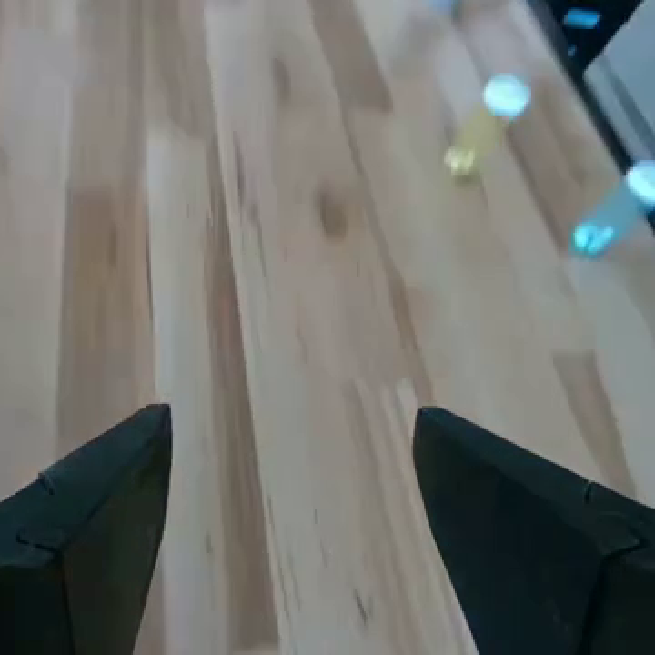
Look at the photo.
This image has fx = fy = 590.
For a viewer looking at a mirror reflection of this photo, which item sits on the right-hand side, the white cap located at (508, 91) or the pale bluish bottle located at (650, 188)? the white cap
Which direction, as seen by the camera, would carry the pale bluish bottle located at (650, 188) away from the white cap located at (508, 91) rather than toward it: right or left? right
